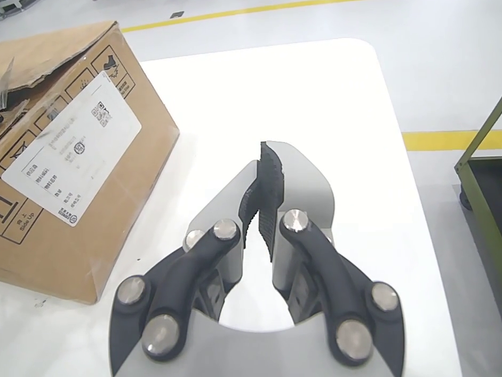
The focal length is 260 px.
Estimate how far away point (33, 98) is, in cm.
19.0
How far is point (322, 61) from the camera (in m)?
0.42
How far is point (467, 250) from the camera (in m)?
0.75
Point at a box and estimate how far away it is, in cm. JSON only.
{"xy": [39, 202], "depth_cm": 19.0}
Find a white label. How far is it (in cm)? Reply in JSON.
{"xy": [68, 163], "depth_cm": 21.1}
